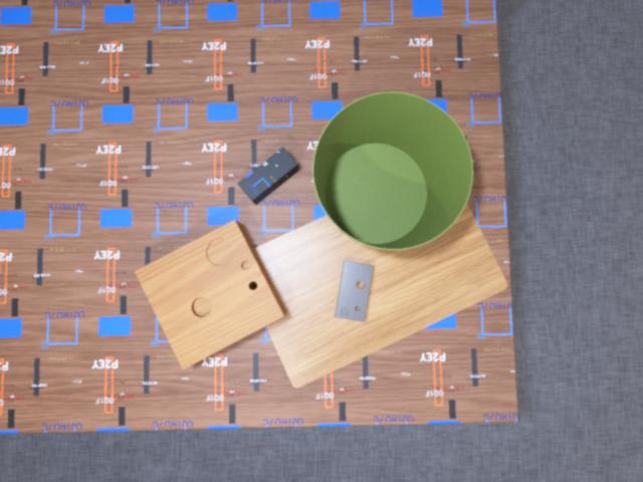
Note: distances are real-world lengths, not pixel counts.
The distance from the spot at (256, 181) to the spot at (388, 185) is 21 cm.
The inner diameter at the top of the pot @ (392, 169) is 20 cm.
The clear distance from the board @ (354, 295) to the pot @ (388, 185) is 3 cm.
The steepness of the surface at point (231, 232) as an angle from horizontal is 0°.
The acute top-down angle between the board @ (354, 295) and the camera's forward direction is 8°.
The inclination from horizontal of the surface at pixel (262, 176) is 0°.
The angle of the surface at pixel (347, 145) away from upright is 7°.
